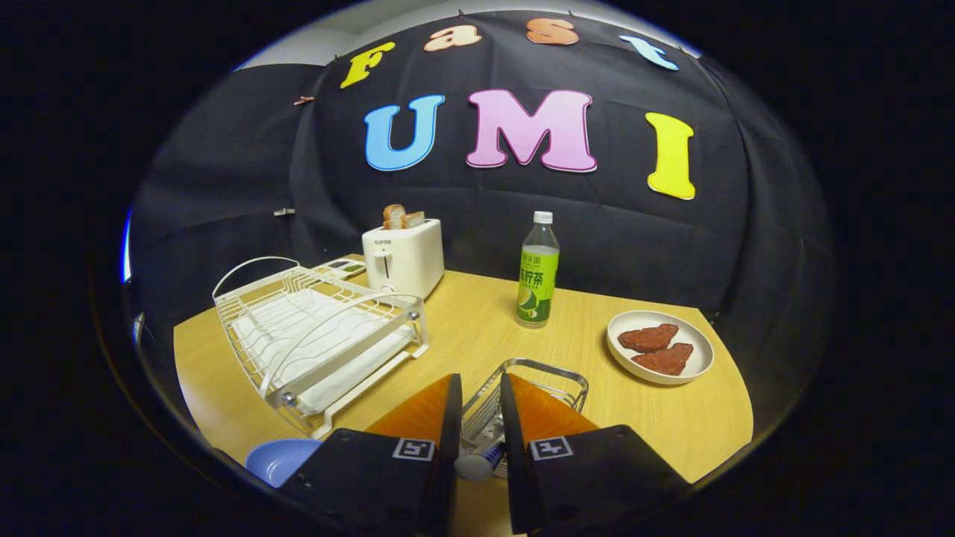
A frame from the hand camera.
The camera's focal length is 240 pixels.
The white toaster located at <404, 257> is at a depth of 41.0 cm.
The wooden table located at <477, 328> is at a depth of 40.0 cm.
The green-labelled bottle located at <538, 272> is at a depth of 35.2 cm.
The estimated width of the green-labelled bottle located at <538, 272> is 5.5 cm.
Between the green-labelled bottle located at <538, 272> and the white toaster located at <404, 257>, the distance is 22.9 cm.
